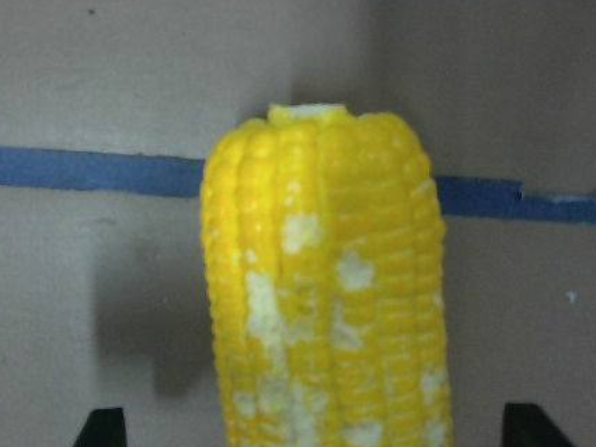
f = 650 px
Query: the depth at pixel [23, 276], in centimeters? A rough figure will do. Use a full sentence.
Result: Pixel [23, 276] sits 16 cm from the camera.
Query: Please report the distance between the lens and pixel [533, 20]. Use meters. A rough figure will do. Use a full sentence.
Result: The depth of pixel [533, 20] is 0.16 m.
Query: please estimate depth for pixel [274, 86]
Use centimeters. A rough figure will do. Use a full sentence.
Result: The camera sees pixel [274, 86] at a depth of 16 cm.
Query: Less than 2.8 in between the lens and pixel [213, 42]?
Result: No
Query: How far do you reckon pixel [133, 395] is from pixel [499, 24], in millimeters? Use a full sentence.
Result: The actual distance between pixel [133, 395] and pixel [499, 24] is close to 132 mm.
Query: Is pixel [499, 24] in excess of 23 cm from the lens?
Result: No
